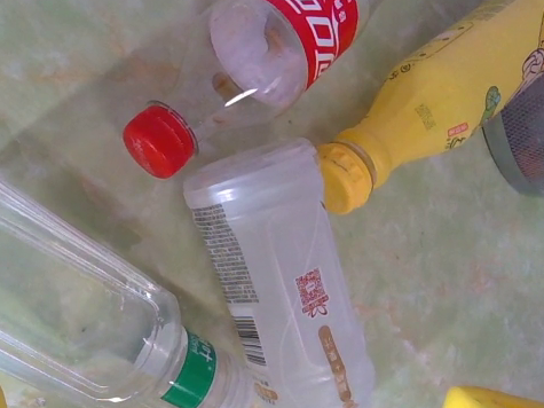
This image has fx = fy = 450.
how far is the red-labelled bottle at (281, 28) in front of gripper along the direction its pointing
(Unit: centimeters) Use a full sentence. Depth-wise, along the approach, the red-labelled bottle at (281, 28) lies in front of the fingers by 15.4 centimeters.
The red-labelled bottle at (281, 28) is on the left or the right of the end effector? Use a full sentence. To line up with the red-labelled bottle at (281, 28), the gripper must shift right.
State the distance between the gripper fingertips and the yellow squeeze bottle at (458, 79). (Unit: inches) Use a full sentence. The gap from the gripper tips to the yellow squeeze bottle at (458, 79) is around 10.0 inches.
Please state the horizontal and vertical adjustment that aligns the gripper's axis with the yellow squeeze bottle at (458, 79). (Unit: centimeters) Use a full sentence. To center the yellow squeeze bottle at (458, 79) on the tool axis, the gripper moves 13.8 centimeters right and 2.6 centimeters up.
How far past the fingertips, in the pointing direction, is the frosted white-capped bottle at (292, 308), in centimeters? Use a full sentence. Looking down the gripper's axis, the fingertips are behind the frosted white-capped bottle at (292, 308) by 10.0 centimeters.
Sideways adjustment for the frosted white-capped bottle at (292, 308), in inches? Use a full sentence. The left/right gap between the gripper fingers and the frosted white-capped bottle at (292, 308) measures 1.3 inches right.
